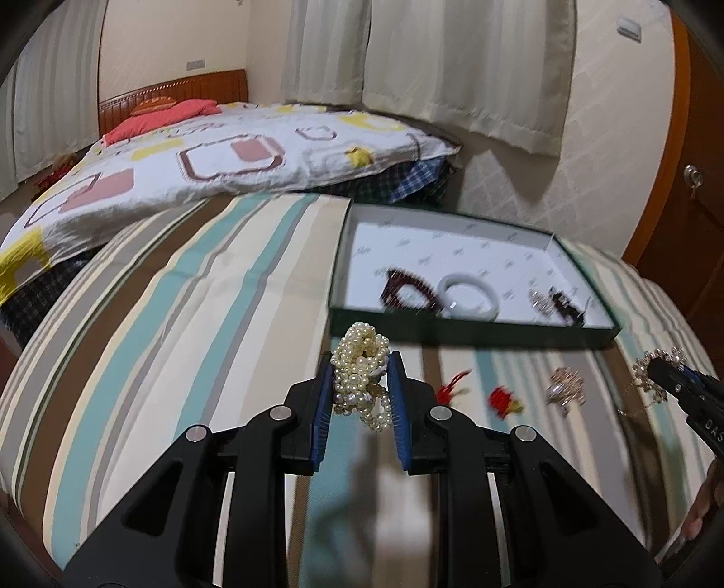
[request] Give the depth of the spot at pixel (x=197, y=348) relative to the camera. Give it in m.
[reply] 0.201 m
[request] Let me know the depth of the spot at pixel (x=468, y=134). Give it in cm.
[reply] 86.1 cm
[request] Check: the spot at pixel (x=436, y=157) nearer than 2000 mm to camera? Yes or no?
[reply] yes
